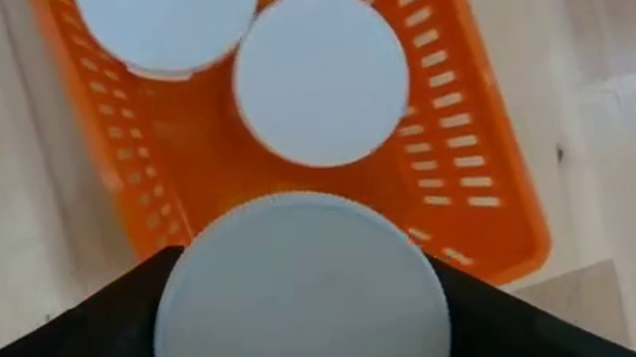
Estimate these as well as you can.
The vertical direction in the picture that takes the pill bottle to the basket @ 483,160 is up.
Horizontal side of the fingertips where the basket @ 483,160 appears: right
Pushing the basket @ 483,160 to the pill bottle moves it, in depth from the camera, closer
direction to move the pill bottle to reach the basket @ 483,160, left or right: right
